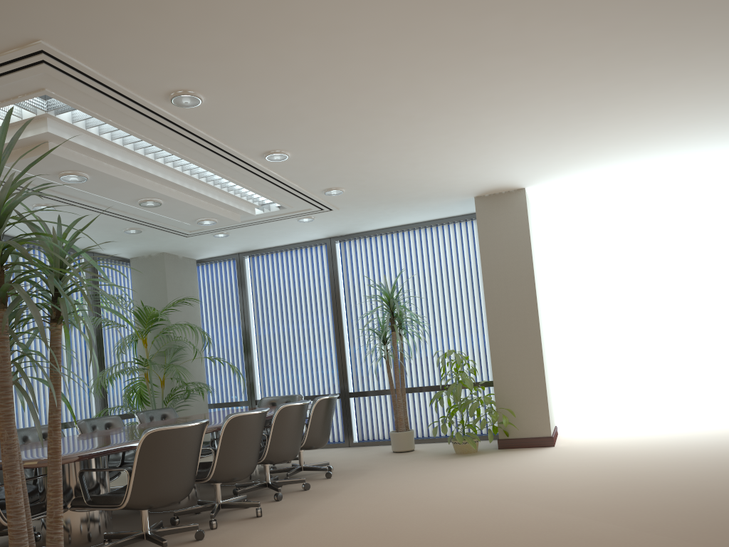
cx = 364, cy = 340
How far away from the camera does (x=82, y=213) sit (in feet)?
22.1

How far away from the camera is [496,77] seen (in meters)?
4.39

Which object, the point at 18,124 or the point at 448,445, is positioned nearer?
the point at 18,124

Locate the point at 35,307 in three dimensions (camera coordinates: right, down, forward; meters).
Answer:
(-0.96, -0.10, 1.82)

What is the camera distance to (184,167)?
18.8 feet

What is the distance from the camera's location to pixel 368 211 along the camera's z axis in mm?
7794

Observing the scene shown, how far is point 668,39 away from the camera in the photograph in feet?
13.4

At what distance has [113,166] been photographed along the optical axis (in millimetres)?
5132

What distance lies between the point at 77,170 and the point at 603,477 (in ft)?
16.2

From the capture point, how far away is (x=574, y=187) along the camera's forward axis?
299 inches

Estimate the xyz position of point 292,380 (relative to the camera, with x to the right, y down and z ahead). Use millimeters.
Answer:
(-1078, 608, 9458)

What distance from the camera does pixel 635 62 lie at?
14.3 feet

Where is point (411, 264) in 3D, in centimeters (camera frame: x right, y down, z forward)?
(66, -107, 888)

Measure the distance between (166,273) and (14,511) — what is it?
24.2ft

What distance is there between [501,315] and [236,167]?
3545mm

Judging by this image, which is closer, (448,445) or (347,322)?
(448,445)

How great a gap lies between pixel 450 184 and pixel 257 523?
419 centimetres

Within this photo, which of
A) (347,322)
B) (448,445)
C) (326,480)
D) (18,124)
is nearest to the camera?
(18,124)

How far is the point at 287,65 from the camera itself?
3945 millimetres

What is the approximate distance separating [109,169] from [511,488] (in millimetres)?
4196

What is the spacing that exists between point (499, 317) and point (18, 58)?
5.47m

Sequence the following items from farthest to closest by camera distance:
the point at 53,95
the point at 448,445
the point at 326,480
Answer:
1. the point at 448,445
2. the point at 326,480
3. the point at 53,95
